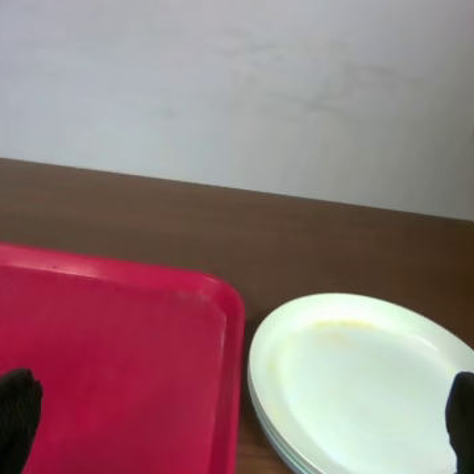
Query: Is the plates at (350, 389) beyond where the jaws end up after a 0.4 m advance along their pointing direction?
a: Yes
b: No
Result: b: No
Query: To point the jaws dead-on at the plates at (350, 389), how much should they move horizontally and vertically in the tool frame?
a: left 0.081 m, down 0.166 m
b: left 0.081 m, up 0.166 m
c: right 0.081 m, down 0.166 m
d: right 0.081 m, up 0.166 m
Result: c: right 0.081 m, down 0.166 m
